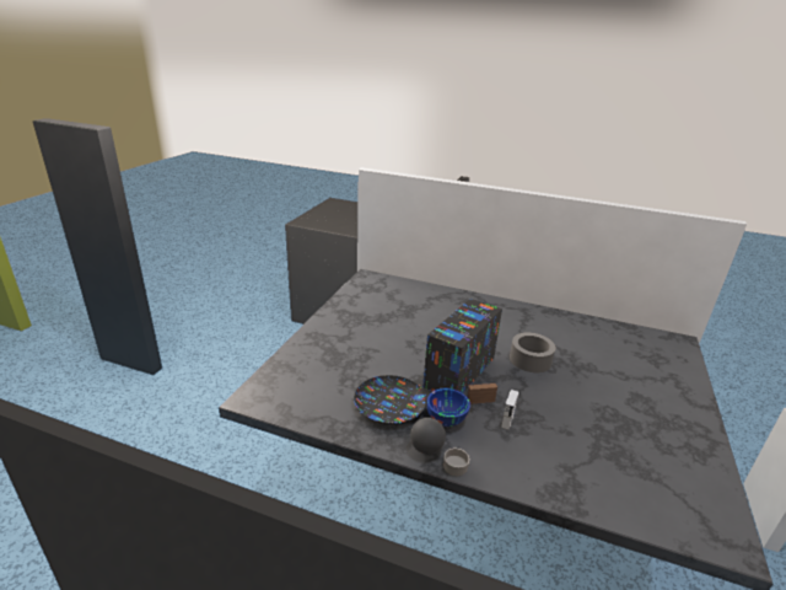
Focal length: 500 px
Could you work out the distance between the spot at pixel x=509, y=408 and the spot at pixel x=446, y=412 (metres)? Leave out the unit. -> 0.133
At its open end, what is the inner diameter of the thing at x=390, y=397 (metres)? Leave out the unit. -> 0.151
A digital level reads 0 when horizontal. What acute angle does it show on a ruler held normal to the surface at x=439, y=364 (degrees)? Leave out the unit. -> 0
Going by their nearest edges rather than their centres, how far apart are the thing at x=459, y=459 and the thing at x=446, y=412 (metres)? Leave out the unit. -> 0.064
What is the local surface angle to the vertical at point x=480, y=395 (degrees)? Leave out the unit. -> 1
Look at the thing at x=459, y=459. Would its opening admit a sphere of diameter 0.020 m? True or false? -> True.
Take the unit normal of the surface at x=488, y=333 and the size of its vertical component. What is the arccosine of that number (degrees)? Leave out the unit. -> 89
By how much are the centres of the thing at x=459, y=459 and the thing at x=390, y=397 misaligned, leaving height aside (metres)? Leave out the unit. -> 0.206
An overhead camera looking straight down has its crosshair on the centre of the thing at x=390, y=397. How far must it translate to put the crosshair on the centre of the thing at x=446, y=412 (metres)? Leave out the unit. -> 0.124
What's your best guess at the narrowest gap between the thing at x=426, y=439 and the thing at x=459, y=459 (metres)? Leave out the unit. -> 0.011
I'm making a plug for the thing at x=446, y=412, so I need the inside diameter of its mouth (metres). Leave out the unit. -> 0.080
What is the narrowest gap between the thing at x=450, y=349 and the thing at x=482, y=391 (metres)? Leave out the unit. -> 0.016
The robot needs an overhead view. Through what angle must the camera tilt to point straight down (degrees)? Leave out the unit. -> 62
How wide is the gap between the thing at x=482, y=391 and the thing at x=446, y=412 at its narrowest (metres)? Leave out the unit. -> 0.025
